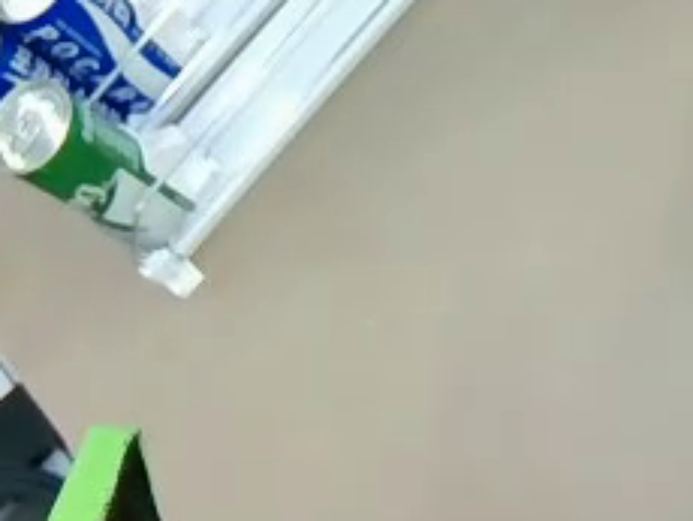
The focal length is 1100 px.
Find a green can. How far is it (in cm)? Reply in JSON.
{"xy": [49, 140], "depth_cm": 51.9}
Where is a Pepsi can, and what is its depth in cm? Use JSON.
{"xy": [70, 19], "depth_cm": 57.3}
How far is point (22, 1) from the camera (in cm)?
55.9
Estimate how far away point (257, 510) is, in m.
0.562
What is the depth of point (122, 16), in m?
0.616
